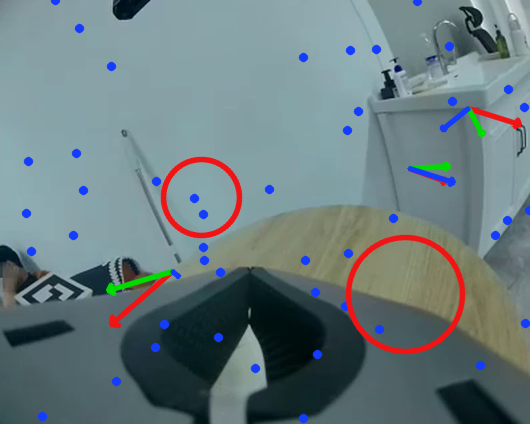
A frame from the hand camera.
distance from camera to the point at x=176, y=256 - 82.5 cm.
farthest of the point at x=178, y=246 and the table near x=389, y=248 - The point at x=178, y=246.
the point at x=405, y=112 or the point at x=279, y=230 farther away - The point at x=405, y=112.
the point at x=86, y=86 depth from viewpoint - 55.5 cm.
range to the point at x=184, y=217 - 82.6 cm.
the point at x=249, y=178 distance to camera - 79.3 cm.
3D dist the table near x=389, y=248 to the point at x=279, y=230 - 21.8 cm.
